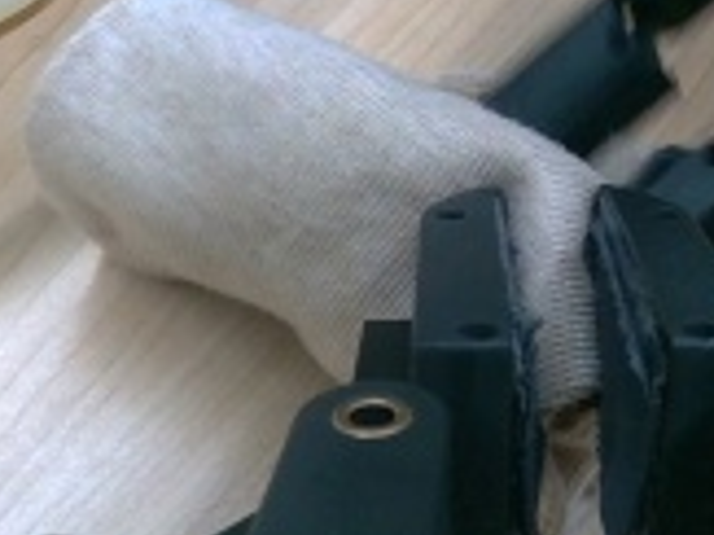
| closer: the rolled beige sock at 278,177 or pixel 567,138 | the rolled beige sock at 278,177 |
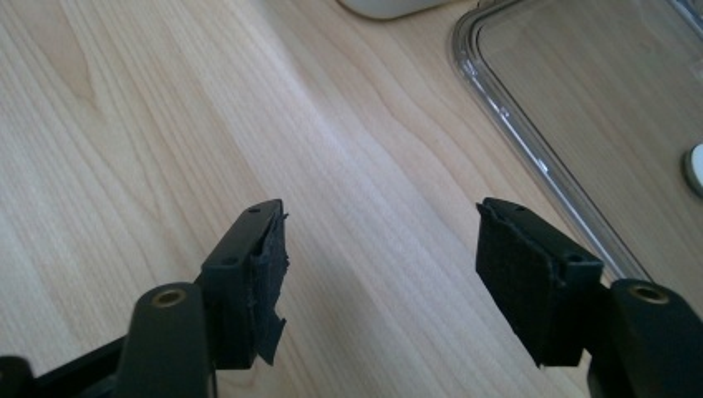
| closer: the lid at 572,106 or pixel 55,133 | pixel 55,133 |
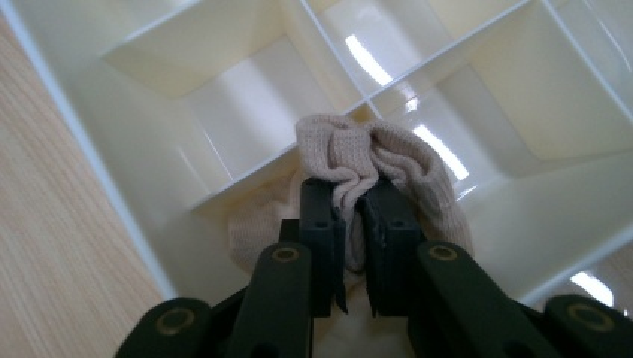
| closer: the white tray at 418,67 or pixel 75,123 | pixel 75,123 |
